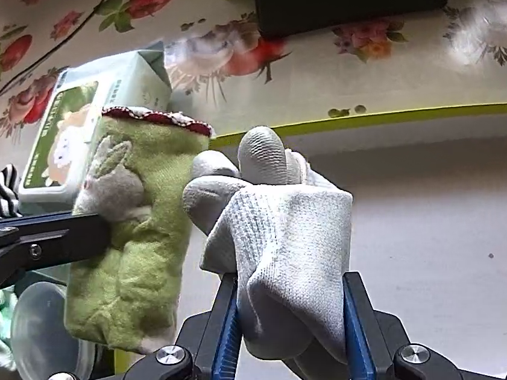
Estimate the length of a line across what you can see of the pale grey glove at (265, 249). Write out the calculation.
Actual span ≈ 7.5 cm
Opposite edges: (264, 359), (268, 128)
Apparent span = sqrt((268 - 264)^2 + (359 - 128)^2) = 231 px
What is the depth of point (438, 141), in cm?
21.9
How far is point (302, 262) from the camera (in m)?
0.100
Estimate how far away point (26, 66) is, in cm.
38.3
